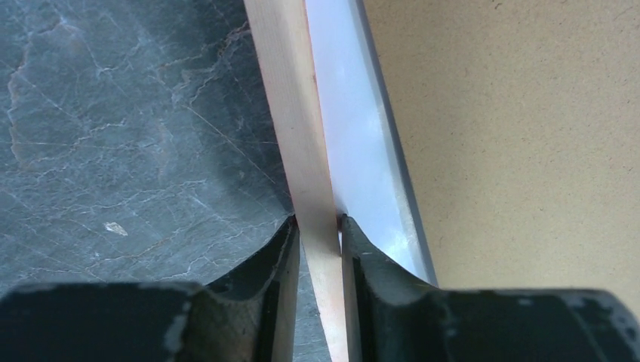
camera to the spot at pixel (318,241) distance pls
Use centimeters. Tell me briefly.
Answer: Looks like 14.2 cm.
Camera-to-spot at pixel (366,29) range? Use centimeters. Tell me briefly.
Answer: The spot at pixel (366,29) sits about 10.7 cm away.
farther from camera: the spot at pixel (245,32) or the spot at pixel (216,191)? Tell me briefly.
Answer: The spot at pixel (216,191) is the more distant one.
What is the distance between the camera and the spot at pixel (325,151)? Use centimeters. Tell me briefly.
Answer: Roughly 12.3 cm.
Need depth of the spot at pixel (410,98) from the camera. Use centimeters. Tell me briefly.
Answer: Depth: 12.4 cm.
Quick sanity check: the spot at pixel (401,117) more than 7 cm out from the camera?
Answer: Yes.
